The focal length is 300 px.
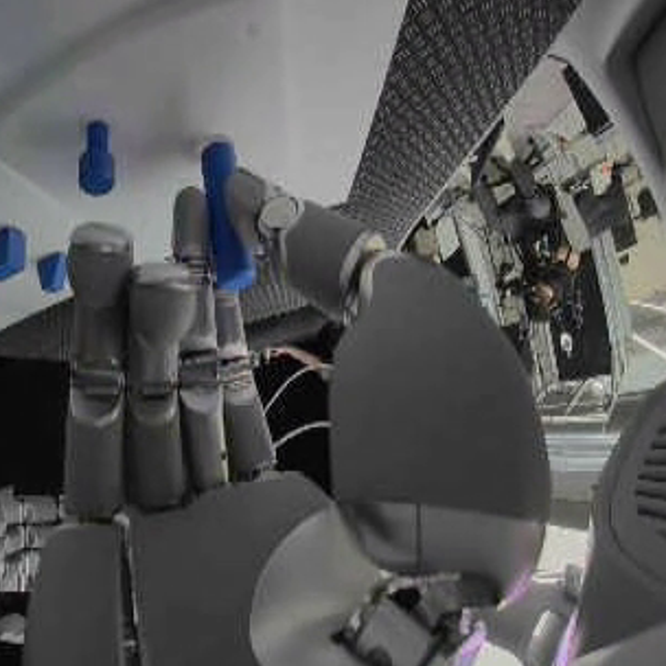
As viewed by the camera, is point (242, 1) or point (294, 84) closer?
point (242, 1)

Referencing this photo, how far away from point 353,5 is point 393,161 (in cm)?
12.5

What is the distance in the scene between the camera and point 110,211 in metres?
0.118

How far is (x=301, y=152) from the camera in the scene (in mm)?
146

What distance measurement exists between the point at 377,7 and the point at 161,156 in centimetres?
10.0

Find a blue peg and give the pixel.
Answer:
(217, 215)

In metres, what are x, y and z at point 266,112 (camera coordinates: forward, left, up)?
(0.108, 0.026, 0.075)

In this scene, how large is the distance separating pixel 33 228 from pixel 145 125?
87mm

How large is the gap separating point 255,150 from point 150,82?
6.3 centimetres

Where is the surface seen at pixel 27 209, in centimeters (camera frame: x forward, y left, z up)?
(8.2, 14.2, 4.5)

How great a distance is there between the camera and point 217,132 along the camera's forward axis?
0.342 ft

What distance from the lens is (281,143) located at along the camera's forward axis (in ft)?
0.434

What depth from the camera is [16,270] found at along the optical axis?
0.085 m

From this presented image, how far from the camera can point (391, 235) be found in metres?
0.359

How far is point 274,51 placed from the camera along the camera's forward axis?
0.268ft

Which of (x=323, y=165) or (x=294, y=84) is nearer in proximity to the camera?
(x=294, y=84)

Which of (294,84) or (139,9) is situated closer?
(139,9)

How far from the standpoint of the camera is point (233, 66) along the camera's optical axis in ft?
0.260
